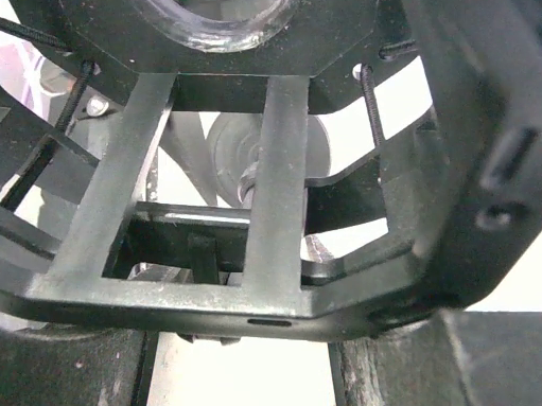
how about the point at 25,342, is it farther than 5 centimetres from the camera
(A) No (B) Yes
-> (A) No
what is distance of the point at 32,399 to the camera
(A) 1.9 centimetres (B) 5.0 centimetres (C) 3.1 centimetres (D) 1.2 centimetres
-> (C) 3.1 centimetres
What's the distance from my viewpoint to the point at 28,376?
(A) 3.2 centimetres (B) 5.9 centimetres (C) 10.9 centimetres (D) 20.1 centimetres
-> (A) 3.2 centimetres
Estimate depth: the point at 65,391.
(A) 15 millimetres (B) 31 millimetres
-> (B) 31 millimetres
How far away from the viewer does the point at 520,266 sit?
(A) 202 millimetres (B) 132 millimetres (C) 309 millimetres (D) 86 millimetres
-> (C) 309 millimetres
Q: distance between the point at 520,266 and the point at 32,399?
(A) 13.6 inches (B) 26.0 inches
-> (A) 13.6 inches
